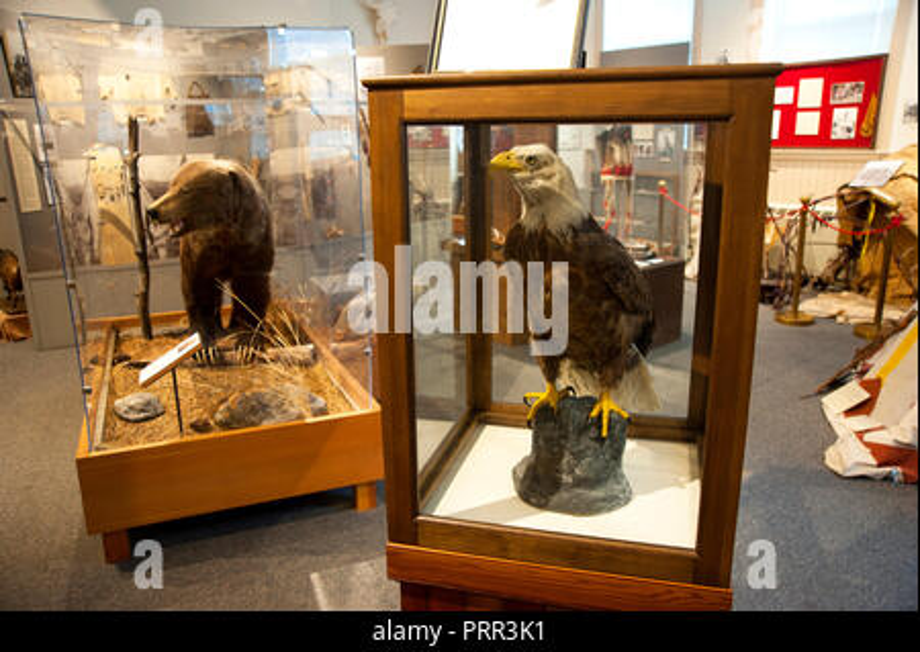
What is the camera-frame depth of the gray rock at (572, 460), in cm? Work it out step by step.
Opposite edges: (571, 391), (571, 515)
Actual span across the line of sight ≈ 26.6 cm
Apparent span = 515 - 391 = 124 px
Focal length ≈ 660 px
Distance = focal length · actual span / apparent span = 660 · 26.6 / 124 = 141.6 cm
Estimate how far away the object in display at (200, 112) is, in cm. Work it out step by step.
Opposite edges: (194, 80), (202, 137)
Actual span across the line of sight ≈ 20.7 cm
Apparent span = √((202 - 194)² + (137 - 80)²) = 58 px
Distance = focal length · actual span / apparent span = 660 · 20.7 / 58 = 235.6 cm
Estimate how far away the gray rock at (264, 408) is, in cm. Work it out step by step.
Opposite edges: (212, 419), (302, 408)
Actual span across the line of sight ≈ 31.3 cm
Apparent span = √((302 - 212)² + (419 - 408)²) = 91 px
Distance = focal length · actual span / apparent span = 660 · 31.3 / 91 = 227.0 cm
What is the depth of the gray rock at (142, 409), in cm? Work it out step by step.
Opposite edges: (114, 413), (162, 403)
Actual span across the line of sight ≈ 17.3 cm
Apparent span = √((162 - 114)² + (413 - 403)²) = 49 px
Distance = focal length · actual span / apparent span = 660 · 17.3 / 49 = 233.0 cm
